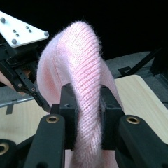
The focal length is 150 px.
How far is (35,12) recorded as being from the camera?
89.7 centimetres

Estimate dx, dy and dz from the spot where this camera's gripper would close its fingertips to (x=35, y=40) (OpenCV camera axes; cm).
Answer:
(-6.8, -7.2, 10.5)

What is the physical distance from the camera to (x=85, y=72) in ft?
0.286

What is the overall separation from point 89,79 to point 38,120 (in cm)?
44.8

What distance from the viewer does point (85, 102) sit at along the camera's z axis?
0.277 feet

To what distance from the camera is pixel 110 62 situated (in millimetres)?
1646

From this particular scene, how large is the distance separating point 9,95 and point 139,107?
1195 millimetres

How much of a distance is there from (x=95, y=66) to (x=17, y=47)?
0.550ft

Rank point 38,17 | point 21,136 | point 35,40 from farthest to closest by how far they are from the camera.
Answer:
point 38,17, point 21,136, point 35,40

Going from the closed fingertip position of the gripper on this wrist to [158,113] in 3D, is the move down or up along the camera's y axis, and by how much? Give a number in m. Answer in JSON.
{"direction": "down", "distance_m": 0.082}

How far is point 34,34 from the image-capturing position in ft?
0.714

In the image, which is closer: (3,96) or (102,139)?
(102,139)

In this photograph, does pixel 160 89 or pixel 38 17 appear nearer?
pixel 38 17

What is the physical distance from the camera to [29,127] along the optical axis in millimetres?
471

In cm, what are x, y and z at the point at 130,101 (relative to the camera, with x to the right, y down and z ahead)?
(15.6, 5.8, 53.5)

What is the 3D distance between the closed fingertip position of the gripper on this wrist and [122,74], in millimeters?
1482

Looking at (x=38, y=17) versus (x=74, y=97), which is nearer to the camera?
(x=74, y=97)

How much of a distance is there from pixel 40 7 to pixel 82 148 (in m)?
0.975

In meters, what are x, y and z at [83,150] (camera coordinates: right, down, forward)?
(0.000, 0.035, 0.082)

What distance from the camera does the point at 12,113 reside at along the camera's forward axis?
1.664ft

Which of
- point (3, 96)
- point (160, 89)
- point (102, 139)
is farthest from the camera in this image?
point (160, 89)

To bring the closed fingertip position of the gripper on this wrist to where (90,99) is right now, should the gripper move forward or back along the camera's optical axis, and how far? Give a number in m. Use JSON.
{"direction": "back", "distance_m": 0.028}

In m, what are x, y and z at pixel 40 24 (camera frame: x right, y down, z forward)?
(-0.281, -0.390, 0.964)

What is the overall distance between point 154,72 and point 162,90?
0.205 metres

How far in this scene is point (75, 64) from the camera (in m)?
0.088

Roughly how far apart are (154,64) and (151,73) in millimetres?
99

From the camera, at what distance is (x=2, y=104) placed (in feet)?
4.173
